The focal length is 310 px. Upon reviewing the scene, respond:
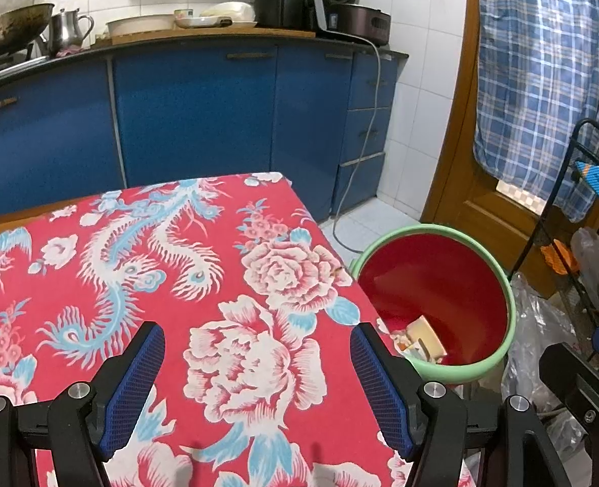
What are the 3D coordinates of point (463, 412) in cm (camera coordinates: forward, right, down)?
(6.7, 4.5, 4.4)

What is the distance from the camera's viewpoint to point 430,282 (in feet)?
1.700

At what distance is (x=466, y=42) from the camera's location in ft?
3.223

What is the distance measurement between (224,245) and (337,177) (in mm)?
1017

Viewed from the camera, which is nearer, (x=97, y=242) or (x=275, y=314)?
(x=275, y=314)

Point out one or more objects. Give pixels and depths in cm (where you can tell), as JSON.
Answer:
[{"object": "checked curtain", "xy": [546, 38]}, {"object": "red flowered cloth", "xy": [115, 282], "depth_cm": 30.3}]

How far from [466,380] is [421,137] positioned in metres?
1.322

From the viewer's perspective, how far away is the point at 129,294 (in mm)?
292

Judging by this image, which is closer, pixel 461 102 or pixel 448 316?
pixel 448 316

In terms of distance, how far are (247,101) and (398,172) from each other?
98.1 cm

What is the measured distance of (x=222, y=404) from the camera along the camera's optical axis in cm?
21.8

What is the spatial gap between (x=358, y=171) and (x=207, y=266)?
3.879 ft

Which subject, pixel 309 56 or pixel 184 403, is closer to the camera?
pixel 184 403

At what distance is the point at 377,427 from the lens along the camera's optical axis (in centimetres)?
21.4

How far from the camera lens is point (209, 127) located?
753 mm

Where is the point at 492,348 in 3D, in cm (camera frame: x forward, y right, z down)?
(36.7, 27.7, 14.5)

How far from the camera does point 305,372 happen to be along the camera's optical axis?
25.1 centimetres

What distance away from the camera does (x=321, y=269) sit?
35.6cm
